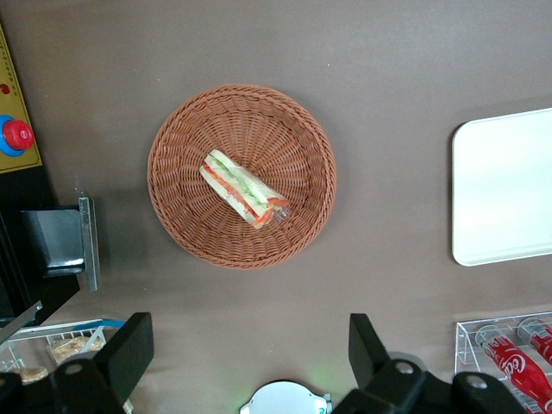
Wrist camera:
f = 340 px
Of the two, the cream tray and the sandwich, which one is farther back?
[1] the cream tray [2] the sandwich
[1]
Find the depth of the red button.
[1] 0.869 m [2] 1.612 m [3] 2.992 m [4] 0.468 m
[4]
The round reddish-brown basket less wide than 0.42 m?
[1] Yes [2] No
[1]
